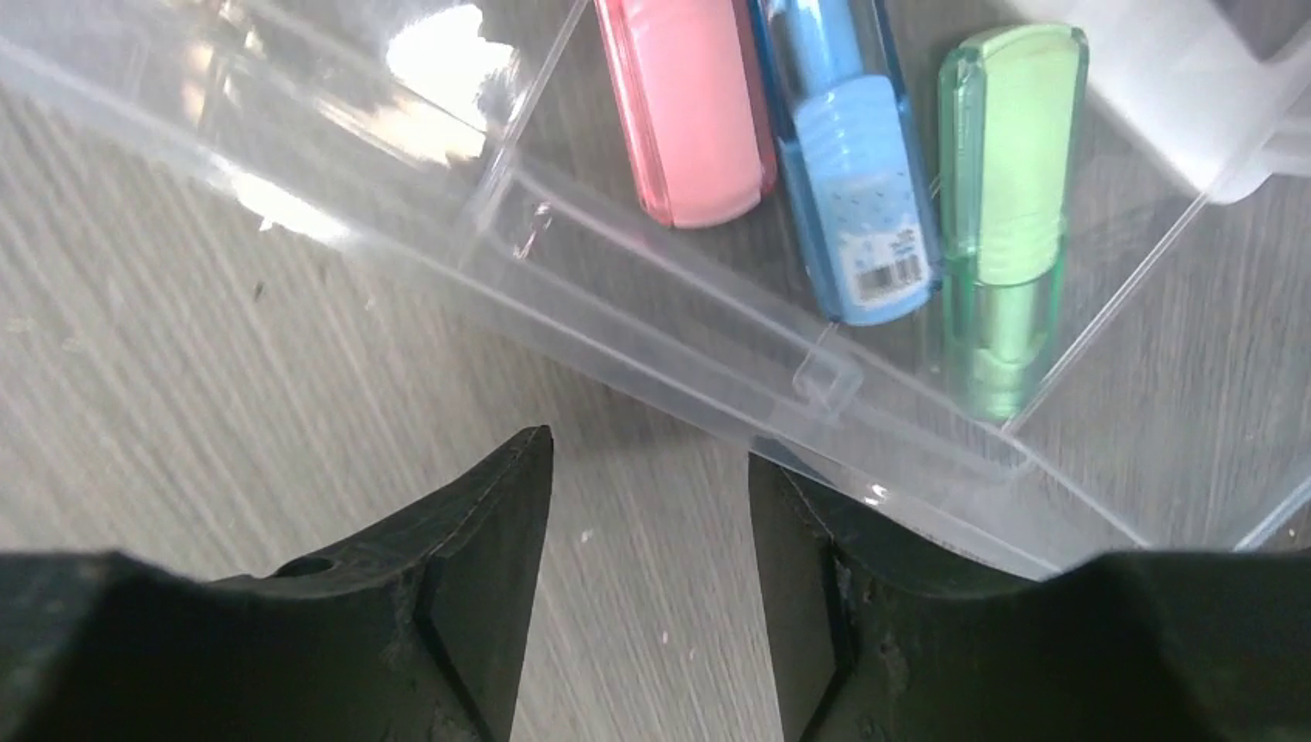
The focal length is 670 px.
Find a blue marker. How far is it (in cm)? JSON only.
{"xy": [840, 107], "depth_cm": 11.9}
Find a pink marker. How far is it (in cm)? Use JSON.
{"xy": [681, 47], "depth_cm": 11.1}
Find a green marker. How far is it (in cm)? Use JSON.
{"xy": [1013, 76], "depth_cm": 12.5}
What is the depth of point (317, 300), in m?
0.142
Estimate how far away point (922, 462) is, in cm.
18.4
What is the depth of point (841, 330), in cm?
16.4
